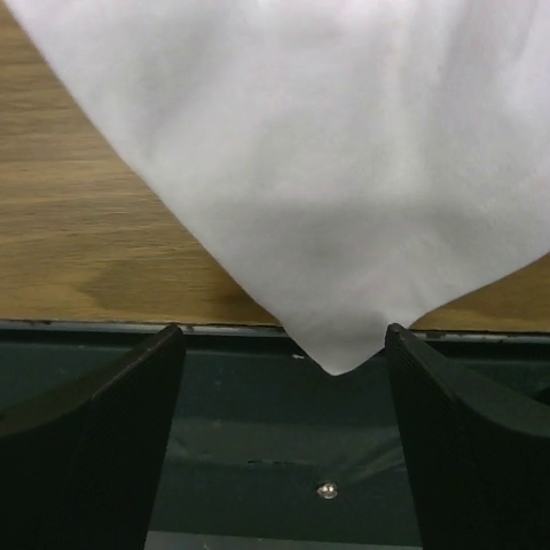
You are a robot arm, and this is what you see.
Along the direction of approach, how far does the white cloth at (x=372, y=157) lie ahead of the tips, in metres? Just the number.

0.033

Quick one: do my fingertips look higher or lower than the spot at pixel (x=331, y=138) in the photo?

lower

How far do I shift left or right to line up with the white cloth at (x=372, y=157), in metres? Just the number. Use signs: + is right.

0.028

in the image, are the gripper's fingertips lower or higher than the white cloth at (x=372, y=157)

lower

